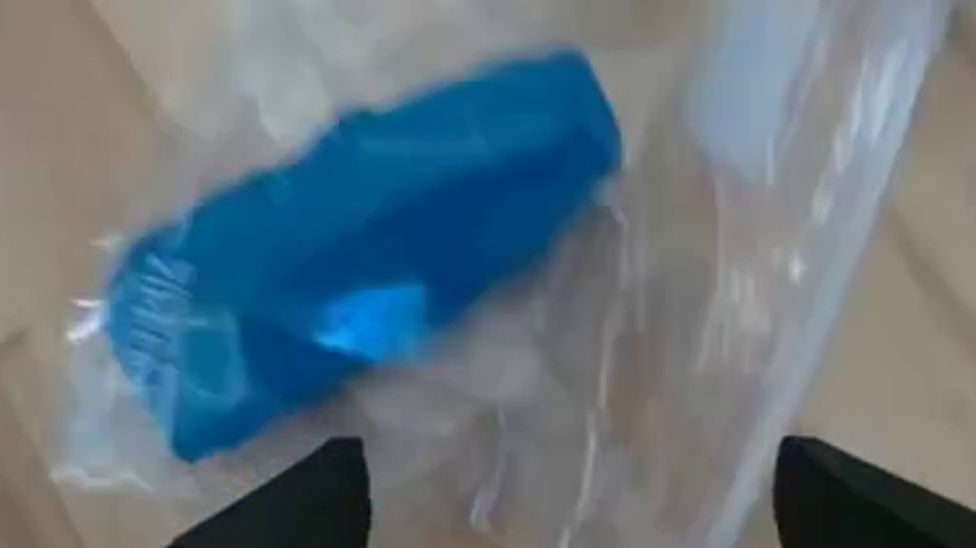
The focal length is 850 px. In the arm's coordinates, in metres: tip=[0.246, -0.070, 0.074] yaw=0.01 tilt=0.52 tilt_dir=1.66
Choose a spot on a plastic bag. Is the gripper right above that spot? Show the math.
Plastic bag: at (578, 421)
Spot straight below the gripper: (569, 478)
Gap right in the picture ≈ 0.002 m
Gap up in the picture ≈ 0.013 m
Picture right, in the arm's axes = (cos(yaw), sin(yaw)) = (cos(0.01), sin(0.01)) = (1.000, 0.010)
Picture up, in the arm's axes = (-sin(yaw), cos(yaw)) = (-0.010, 1.000)
Move = gap right × picture right + gap up × picture up = 0.002 × (1.000, 0.010) + 0.013 × (-0.010, 1.000) = (0.002, 0.013) m
Target = tip + move = (0.246, -0.070) + (0.002, 0.013) = (0.248, -0.057) m
Distance to move = √(0.002² + 0.013²) = 0.013 m
Lined up (within 0.02 m)? 0.013 < 0.02, so yes
